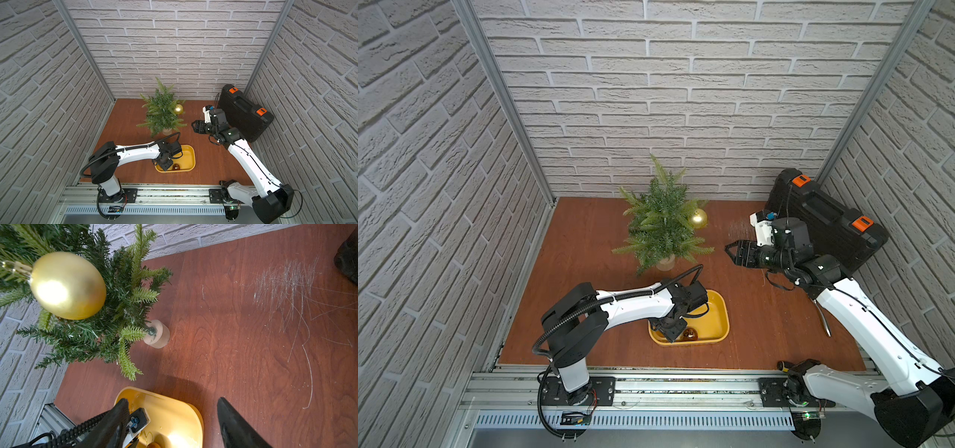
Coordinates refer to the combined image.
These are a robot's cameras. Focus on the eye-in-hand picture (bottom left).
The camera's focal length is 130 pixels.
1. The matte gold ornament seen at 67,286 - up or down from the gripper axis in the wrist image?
Head up to aim at the matte gold ornament seen at 67,286.
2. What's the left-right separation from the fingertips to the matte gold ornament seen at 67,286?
Around 87 millimeters left.
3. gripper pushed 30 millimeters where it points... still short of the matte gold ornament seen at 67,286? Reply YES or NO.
YES
